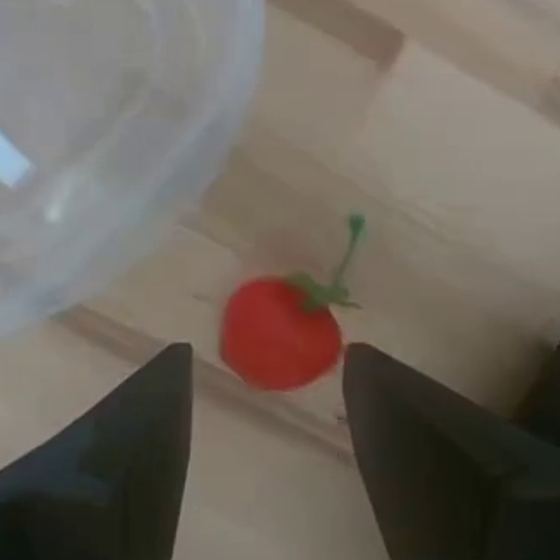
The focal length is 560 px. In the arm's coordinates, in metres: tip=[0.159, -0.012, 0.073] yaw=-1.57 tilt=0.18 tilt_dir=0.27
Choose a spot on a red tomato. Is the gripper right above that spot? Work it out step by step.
Red tomato: pixel (281, 331)
Going straight down, the gripper lands at: (265, 270)
Offset right in the image ≈ 0.005 m
Offset up in the image ≈ -0.015 m
Image right, in the arm's axes = (cos(yaw), sin(yaw)) = (cos(-1.57), sin(-1.57)) = (0.001, -1.000)
Image up, in the arm's axes = (-sin(yaw), cos(yaw)) = (1.000, 0.001)
Move = offset right * image right + offset up * image up = 0.005 * (0.001, -1.000) + (-0.015) * (1.000, 0.001) = (-0.015, -0.005) m
Target = tip + move = (0.159, -0.012) + (-0.015, -0.005) = (0.144, -0.017) m
Distance to move = sqrt((-0.015)^2 + (-0.005)^2) = 0.016 m
Lined up (within 0.02 m)? 0.016 < 0.02, so yes
